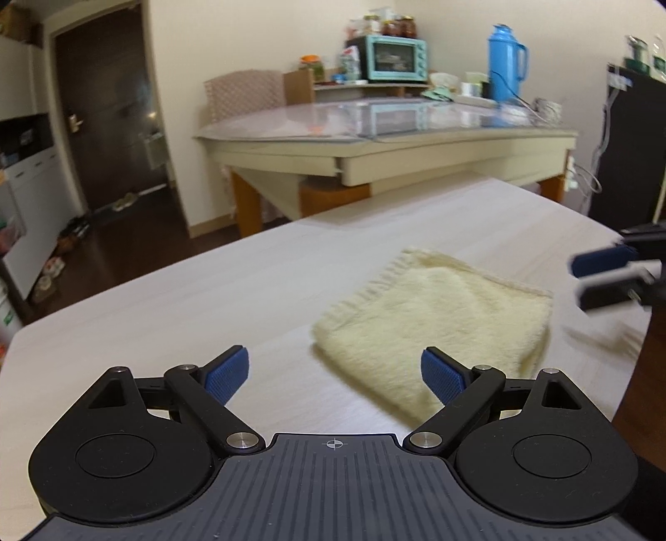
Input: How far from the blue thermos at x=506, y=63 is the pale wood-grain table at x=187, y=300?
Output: 122.1 centimeters
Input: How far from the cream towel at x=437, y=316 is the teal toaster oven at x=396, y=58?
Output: 193.3 centimeters
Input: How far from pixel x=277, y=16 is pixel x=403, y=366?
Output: 198.6 centimeters
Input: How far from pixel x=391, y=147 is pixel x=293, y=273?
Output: 23.5 centimeters
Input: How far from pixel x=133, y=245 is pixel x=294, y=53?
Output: 164.4 centimeters
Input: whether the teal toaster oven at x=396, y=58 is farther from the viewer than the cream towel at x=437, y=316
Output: Yes
